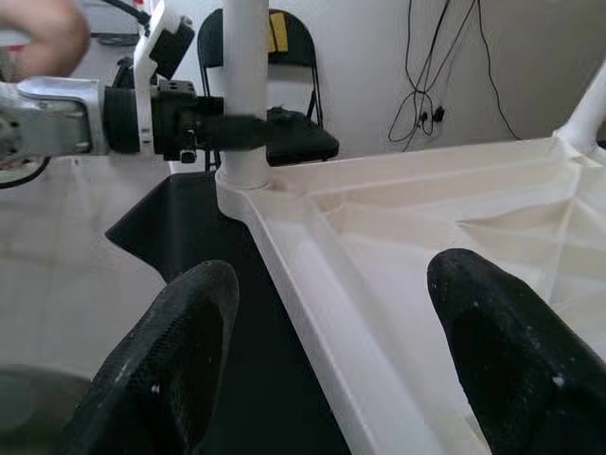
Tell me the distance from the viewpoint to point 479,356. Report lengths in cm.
7.5

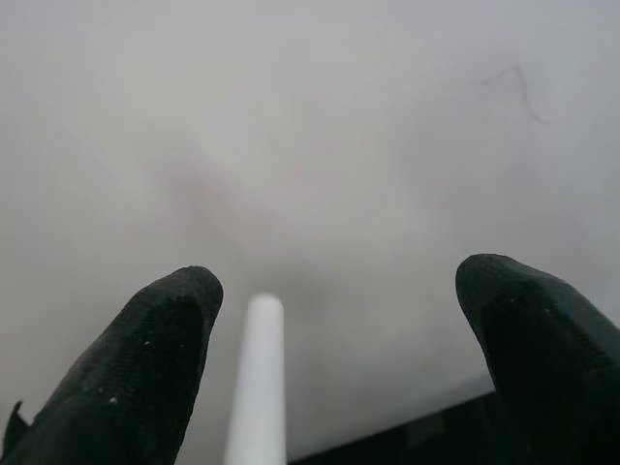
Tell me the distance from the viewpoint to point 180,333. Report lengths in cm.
7.6

